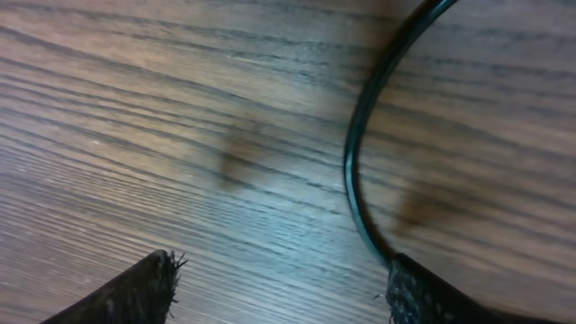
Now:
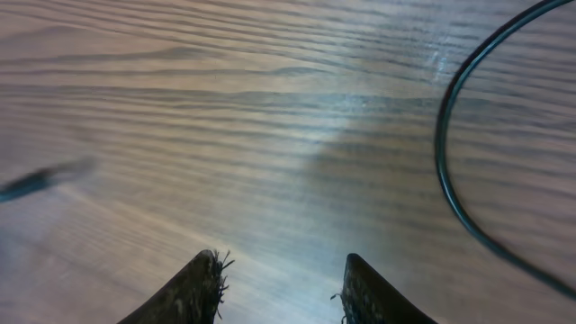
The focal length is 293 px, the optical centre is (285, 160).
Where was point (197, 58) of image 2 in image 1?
out of view
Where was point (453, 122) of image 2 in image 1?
out of view
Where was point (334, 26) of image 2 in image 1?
out of view
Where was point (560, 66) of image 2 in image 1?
out of view
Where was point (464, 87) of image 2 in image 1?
out of view
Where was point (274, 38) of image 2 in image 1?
out of view
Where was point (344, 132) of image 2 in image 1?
out of view
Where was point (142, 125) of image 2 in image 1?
out of view
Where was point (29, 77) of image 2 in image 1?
out of view
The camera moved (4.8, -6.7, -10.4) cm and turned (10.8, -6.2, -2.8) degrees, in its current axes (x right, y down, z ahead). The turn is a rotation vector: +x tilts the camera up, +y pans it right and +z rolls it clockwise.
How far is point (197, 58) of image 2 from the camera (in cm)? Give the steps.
Same point in image 1: out of view, so can't triangulate
Estimated depth ~ 17.5 cm
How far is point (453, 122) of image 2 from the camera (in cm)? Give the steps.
Same point in image 1: out of view, so can't triangulate
Estimated depth ~ 14.1 cm
